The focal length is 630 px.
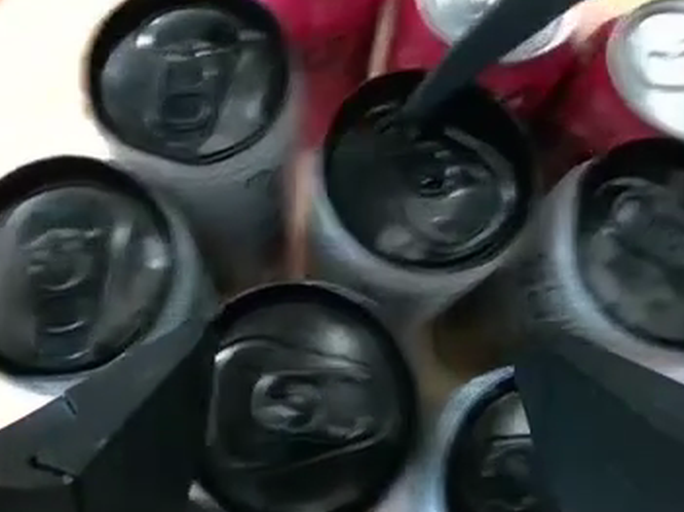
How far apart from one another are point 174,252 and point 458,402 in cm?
7.3

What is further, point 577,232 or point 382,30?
point 382,30

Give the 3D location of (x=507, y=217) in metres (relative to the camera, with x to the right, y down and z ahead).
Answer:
(0.039, -0.009, 0.152)

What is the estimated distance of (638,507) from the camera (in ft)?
0.25

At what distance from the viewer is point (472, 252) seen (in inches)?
5.85

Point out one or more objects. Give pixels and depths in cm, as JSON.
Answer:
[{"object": "black-topped can", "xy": [303, 402], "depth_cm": 13.5}]

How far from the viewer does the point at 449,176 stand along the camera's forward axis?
0.503ft

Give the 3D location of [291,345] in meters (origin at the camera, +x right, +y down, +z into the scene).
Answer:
(-0.011, 0.020, 0.139)

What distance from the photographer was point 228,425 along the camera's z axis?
0.438 feet

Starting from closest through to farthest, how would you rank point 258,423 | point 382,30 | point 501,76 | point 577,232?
1. point 258,423
2. point 577,232
3. point 501,76
4. point 382,30

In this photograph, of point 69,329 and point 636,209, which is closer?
point 69,329

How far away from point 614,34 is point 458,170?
0.10m

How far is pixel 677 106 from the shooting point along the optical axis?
20.1 centimetres

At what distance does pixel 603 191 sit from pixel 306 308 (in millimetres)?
79

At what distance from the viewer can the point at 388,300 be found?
154 mm

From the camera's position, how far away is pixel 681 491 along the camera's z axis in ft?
0.22

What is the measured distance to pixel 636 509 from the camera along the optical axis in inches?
2.99
